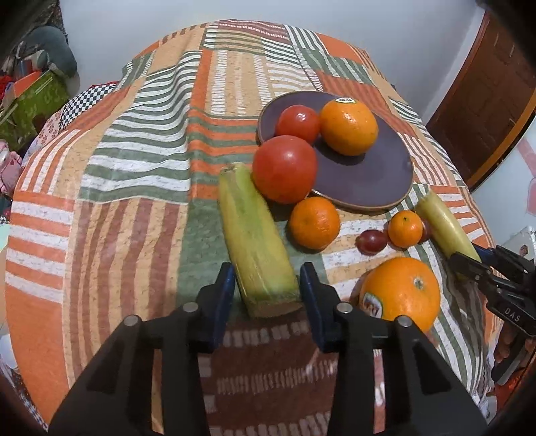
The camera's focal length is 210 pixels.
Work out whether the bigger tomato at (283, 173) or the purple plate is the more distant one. The purple plate
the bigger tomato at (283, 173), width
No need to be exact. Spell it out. Four centimetres
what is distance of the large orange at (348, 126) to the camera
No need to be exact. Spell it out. Eighteen centimetres
